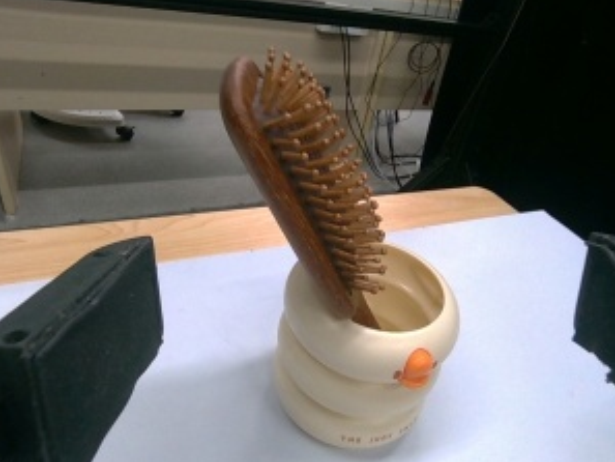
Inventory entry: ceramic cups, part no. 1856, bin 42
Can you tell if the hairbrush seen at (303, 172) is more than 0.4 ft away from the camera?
Yep

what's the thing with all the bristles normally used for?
It's used for brushing and detangling hair.

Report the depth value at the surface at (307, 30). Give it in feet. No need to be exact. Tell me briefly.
5 ft from the camera.

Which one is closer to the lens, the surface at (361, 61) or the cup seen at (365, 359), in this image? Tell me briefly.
The cup seen at (365, 359) sits closer.

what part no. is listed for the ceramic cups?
Part no. 1856

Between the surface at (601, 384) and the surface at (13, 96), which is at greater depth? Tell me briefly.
The farther one is the surface at (13, 96).

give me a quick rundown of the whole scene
A cream cup with an orange detail on its front sits on a white surface with a wood-toned strip behind it, and a brown hairbrush leans out of it. Dark gripper fingers show at the left and right edges. In the background there's a grey floor, some hanging cables and part of a wheeled base.

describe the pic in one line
A wooden hairbrush stands in a cream ribbed cup on a white tabletop, between two dark gripper fingers.

